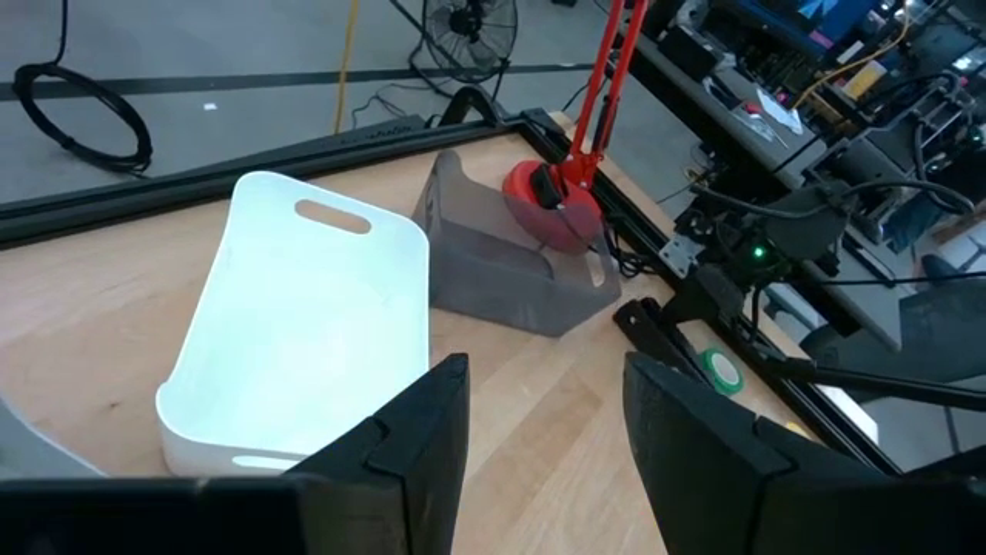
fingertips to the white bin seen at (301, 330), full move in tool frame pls Left: 13.3 centimeters, then down: 7.9 centimeters, then forward: 18.5 centimeters.
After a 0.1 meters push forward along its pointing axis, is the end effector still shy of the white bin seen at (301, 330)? Yes.
